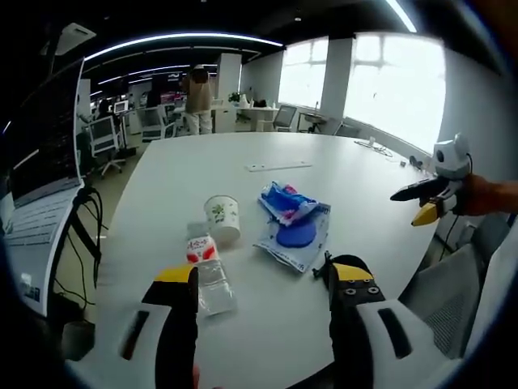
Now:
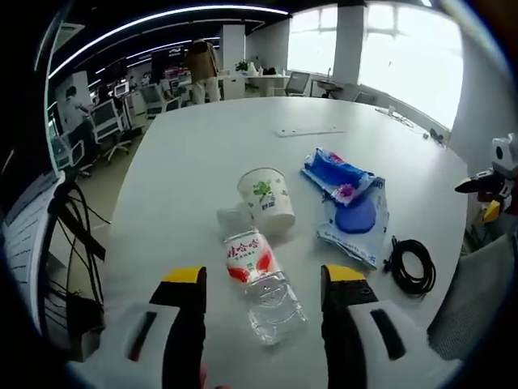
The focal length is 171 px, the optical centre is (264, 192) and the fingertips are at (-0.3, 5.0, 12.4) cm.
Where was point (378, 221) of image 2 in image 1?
[317, 239]
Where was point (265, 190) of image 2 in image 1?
[220, 210]
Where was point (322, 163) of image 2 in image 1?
[275, 193]
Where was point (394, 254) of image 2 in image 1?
[325, 265]
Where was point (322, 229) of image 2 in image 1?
[260, 241]
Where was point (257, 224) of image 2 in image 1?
[211, 233]
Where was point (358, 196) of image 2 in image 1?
[300, 219]
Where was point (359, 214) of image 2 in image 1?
[298, 233]
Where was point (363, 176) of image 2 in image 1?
[302, 202]
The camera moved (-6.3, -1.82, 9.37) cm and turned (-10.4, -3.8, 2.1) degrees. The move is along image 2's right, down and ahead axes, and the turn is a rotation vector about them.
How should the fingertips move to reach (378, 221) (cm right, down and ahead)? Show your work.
Match in image 1: (317, 239)
Lens distortion: too large to triangulate
Depth by eye ~ 24.4 cm
Right of the camera ~ 19.7 cm
Down from the camera ~ 5.0 cm
Offset = (right, down, depth) - fingertips = (19.7, 5.0, 24.4) - (-0.3, 5.0, 12.4) = (20.0, 0.0, 12.0) cm
Between the fingers? no
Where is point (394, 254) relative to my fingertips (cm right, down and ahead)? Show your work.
Match in image 1: (325, 265)
Lens distortion: too large to triangulate
Depth by eye ~ 18.8 cm
Right of the camera ~ 19.5 cm
Down from the camera ~ 9.3 cm
Offset = (right, down, depth) - fingertips = (19.5, 9.3, 18.8) - (-0.3, 5.0, 12.4) = (19.8, 4.3, 6.4) cm
Between the fingers? no
